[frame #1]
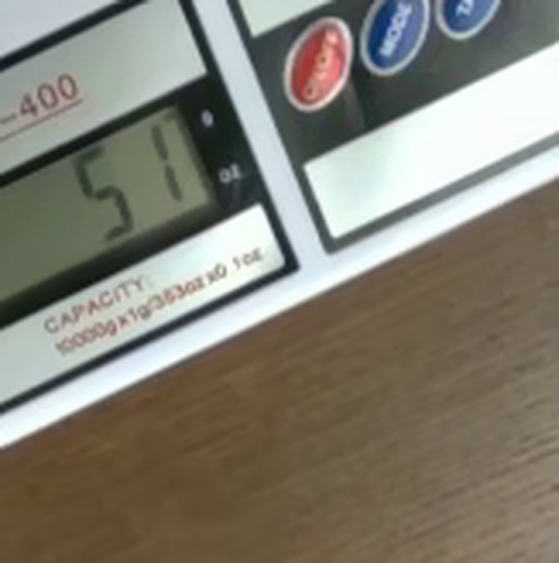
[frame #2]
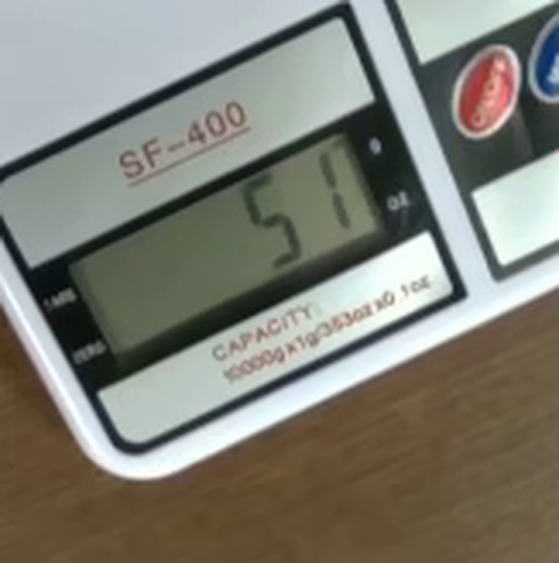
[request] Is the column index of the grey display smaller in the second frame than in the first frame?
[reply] no
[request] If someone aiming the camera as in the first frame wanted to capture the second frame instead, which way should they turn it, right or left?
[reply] left
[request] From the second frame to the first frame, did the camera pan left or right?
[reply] right
